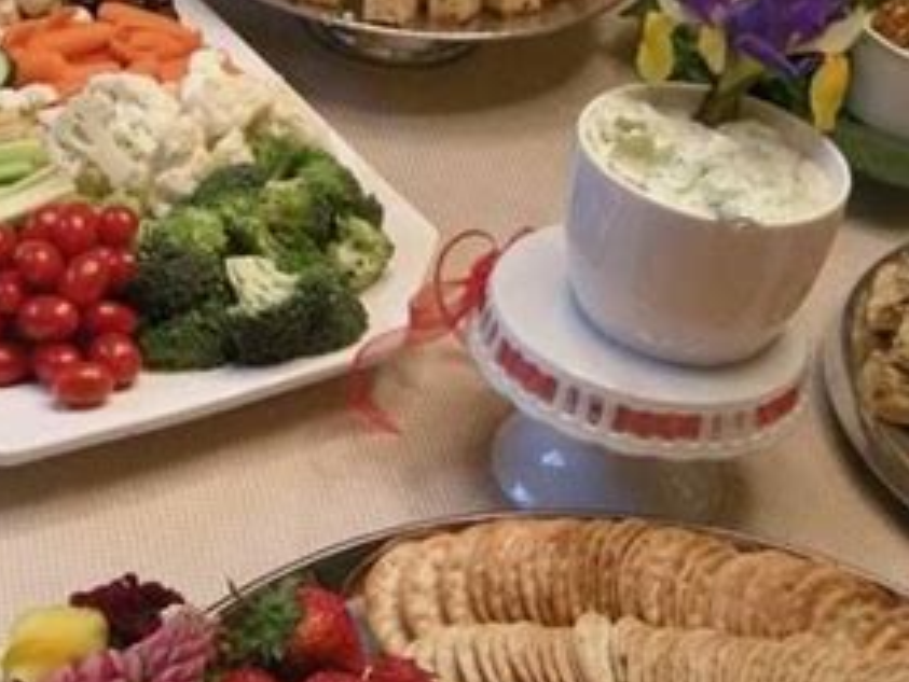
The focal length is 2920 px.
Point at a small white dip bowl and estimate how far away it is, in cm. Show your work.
Location: (687, 250)
Edge pixels: (567, 231), (823, 260)
Size in the image = sqrt((823 - 567)**2 + (260 - 231)**2) = 258 px
Actual size ~ 12.5 cm
Depth = focal length * actual size / size in the image = 2920 * 12.5 / 258 = 141.5 cm
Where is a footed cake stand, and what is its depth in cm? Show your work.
Location: (616, 402)
Edge pixels: (467, 341), (755, 450)
Size in the image = sqrt((755 - 467)**2 + (450 - 341)**2) = 308 px
Actual size ~ 15.3 cm
Depth = focal length * actual size / size in the image = 2920 * 15.3 / 308 = 145.1 cm
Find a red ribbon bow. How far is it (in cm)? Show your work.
Location: (428, 318)
Edge pixels: (350, 408), (522, 227)
Size in the image = sqrt((522 - 350)**2 + (408 - 227)**2) = 250 px
Actual size ~ 13.6 cm
Depth = focal length * actual size / size in the image = 2920 * 13.6 / 250 = 158.8 cm
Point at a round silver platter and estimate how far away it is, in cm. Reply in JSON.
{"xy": [380, 33], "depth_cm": 175.7}
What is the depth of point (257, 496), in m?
1.489
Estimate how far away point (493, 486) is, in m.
1.515
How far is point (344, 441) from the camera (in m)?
1.535
